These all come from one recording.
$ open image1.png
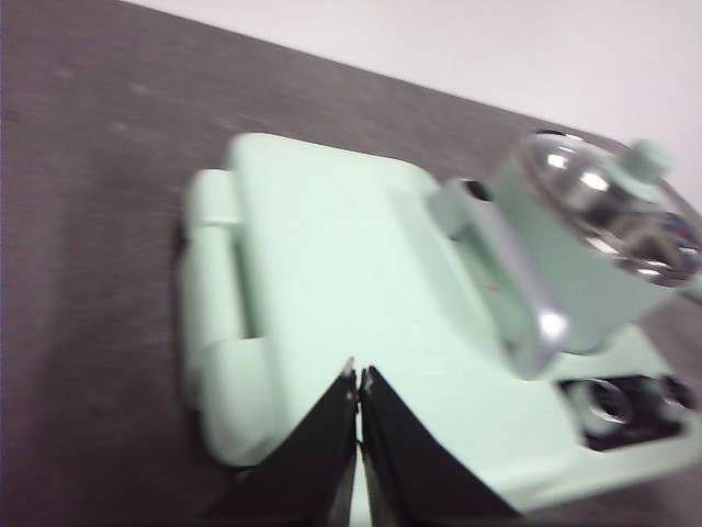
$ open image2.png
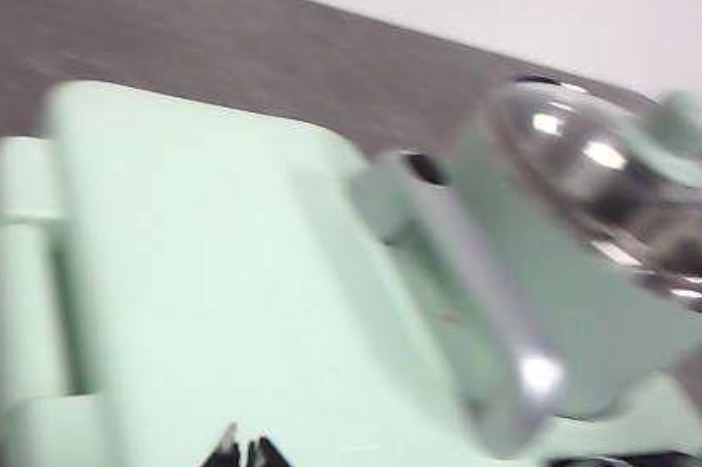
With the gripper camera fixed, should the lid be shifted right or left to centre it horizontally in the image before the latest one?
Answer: left
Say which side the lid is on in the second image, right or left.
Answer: right
